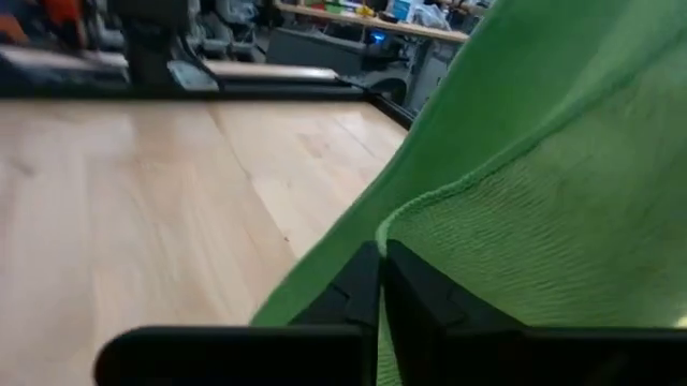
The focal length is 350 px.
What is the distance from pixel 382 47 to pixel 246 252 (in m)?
2.920

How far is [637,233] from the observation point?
4.25 inches

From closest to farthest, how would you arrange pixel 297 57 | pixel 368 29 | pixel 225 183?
pixel 225 183 < pixel 297 57 < pixel 368 29

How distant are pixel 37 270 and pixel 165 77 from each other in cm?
32.6

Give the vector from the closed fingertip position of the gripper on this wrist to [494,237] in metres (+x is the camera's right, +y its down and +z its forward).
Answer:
(0.043, -0.004, 0.014)

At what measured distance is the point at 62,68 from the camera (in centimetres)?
44.1

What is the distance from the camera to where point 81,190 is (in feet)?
0.979

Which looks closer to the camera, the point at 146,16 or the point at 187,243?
the point at 187,243

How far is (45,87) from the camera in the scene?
0.399 meters

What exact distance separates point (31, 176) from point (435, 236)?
13.80 inches

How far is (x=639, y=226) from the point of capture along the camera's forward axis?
108mm

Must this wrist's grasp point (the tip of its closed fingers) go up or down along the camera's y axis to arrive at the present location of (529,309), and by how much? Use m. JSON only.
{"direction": "down", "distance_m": 0.021}

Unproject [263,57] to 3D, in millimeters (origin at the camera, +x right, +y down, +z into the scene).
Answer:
(-486, -831, 2079)

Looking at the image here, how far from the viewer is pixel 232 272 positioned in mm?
264

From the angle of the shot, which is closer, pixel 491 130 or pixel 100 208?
pixel 491 130

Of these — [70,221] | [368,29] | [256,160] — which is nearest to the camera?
[70,221]

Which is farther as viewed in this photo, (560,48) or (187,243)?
(187,243)

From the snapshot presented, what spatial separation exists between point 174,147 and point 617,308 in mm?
401

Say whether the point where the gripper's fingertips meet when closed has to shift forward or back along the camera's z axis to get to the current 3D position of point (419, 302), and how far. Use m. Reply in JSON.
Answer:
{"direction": "back", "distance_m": 0.041}

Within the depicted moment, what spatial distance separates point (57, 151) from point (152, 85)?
169 mm

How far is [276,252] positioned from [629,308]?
23.5 centimetres

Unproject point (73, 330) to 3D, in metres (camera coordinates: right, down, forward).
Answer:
(-0.160, 0.080, 0.203)

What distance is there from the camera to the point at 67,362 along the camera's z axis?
18.9 cm

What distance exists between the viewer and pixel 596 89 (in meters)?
0.113

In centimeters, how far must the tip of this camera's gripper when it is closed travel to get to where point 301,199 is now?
25.6

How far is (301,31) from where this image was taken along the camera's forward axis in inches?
79.91

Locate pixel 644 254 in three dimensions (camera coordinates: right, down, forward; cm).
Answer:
(9.4, 1.8, 10.7)
